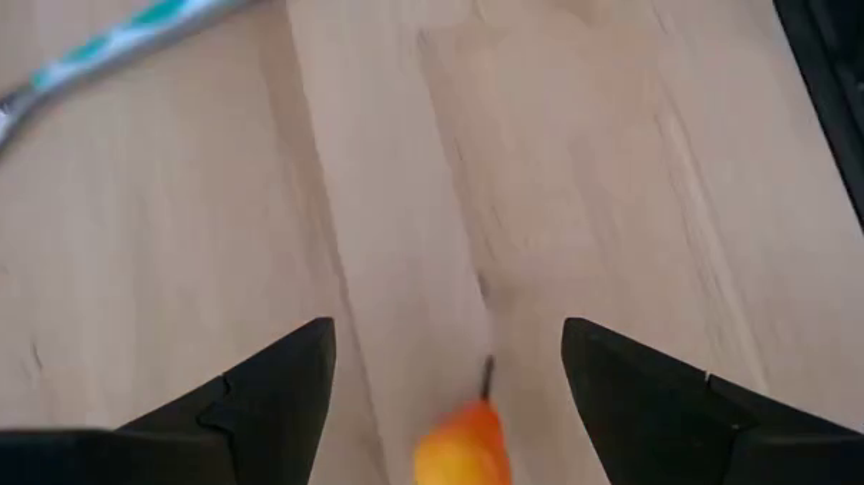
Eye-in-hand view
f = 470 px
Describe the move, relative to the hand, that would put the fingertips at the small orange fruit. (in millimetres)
6 to the right, 41 down, 8 forward
